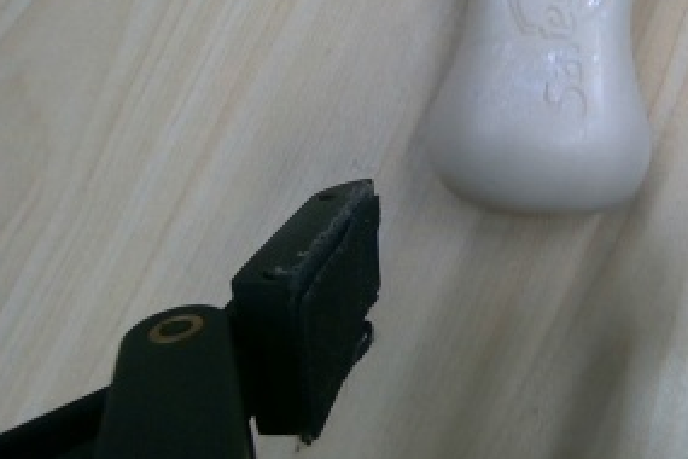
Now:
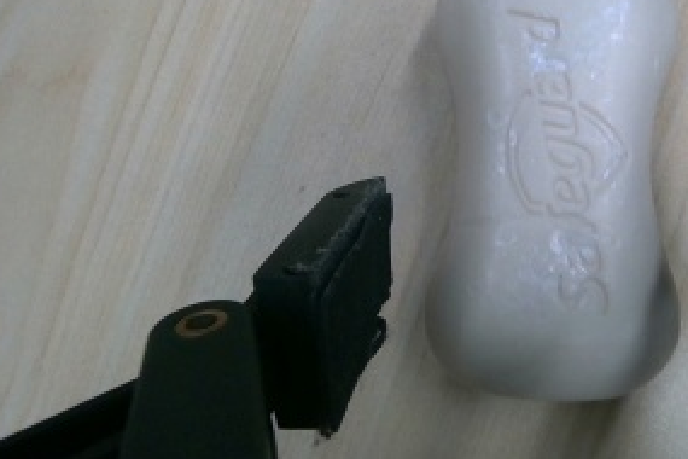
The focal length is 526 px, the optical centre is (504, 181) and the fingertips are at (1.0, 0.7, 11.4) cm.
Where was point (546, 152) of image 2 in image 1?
out of view
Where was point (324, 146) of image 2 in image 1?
[352, 17]
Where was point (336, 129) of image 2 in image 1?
[363, 4]
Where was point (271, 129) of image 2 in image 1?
[307, 1]
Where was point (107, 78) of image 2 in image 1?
out of view
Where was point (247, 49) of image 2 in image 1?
out of view
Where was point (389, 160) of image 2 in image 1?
[408, 30]
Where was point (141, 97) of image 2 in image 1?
out of view
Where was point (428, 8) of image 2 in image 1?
out of view
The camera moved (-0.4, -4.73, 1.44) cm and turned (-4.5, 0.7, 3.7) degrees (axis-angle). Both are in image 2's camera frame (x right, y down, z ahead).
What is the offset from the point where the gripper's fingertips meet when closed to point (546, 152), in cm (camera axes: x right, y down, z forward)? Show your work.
In image 1: out of view, so can't triangulate
Depth ≈ 9.8 cm
Right of the camera = (x − centre x) × depth / focal length = (546 − 504) × 9.8 / 526 = 0.8 cm
Down from the camera = (y − centre y) × depth / focal length = (152 − 181) × 9.8 / 526 = -0.5 cm
From the fingertips = (right, down, depth) − fingertips = (0.8, -0.5, 9.8) − (1.0, 0.7, 11.4) = (-0.2, -1.2, -1.6) cm
Would the fingertips close on that exact spot? maybe
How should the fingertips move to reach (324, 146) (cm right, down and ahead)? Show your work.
In image 1: (352, 17)
Lens distortion: small
With the camera's turn undone = (352, 17) rotated by (4.5, -0.7, -3.7) degrees = (329, -19)
Shift in y = -19 − 146 = -165 px
Pixels from centre = -19 − 181 = -200 px
Depth = (focal length × move down − pixels from centre × move ahead) / shift = (526 × (-4.73) − (-200) × 1.44) / (-165) = (-2487.98 − (-288)) / (-165) = -2199.98 / (-165) = 13.3 cm
Right of the camera = (x − centre x) × depth / focal length = (324 − 504) × 13.3 / 526 = -4.6 cm
Down from the camera = (y − centre y) × depth / focal length = (146 − 181) × 13.3 / 526 = -0.9 cm
From the fingertips = (right, down, depth) − fingertips = (-4.6, -0.9, 13.3) − (1.0, 0.7, 11.4) = (-5.6, -1.6, 1.9) cm
Would the fingertips close on that exact spot? no
